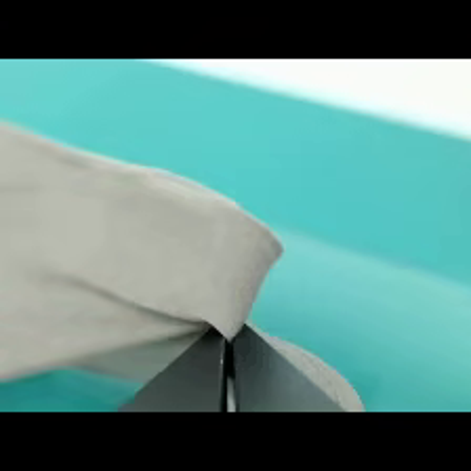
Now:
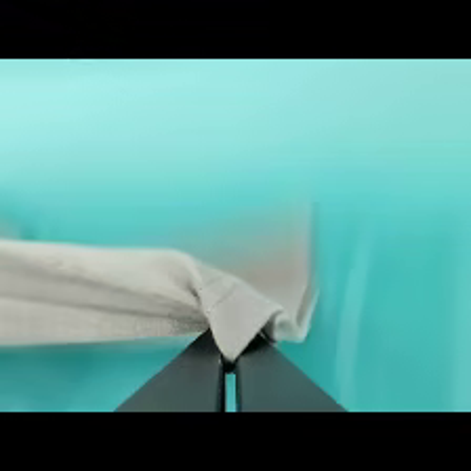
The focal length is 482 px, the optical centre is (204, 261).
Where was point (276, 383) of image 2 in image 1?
on the gripper
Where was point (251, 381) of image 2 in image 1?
on the gripper
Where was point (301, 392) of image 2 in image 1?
on the gripper
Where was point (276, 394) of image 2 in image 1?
on the gripper
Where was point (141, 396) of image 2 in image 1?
on the gripper
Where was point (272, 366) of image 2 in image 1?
on the gripper
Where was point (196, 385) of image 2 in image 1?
on the gripper
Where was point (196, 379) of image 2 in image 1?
on the gripper
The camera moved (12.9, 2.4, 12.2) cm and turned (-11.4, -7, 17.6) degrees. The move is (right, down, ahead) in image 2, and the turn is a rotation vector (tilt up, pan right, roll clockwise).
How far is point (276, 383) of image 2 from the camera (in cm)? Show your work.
Match in image 1: it moves with the camera, so can't triangulate
Depth ≈ 11.5 cm
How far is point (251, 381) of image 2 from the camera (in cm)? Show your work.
Match in image 1: it moves with the camera, so can't triangulate
Depth ≈ 11.9 cm
